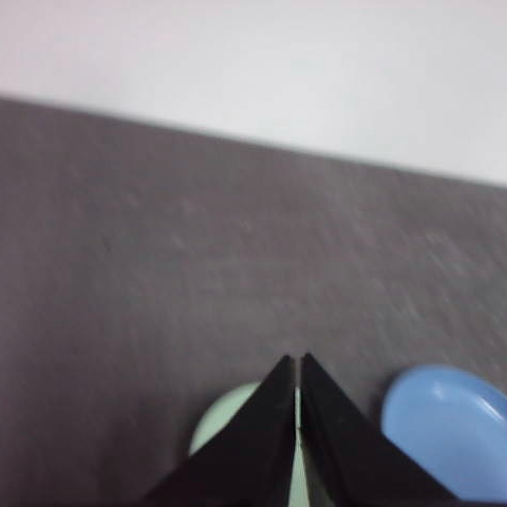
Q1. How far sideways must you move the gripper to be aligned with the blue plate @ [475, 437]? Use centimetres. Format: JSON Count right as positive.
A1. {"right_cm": 18}

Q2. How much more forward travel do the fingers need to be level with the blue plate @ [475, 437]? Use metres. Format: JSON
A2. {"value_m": 0.29}

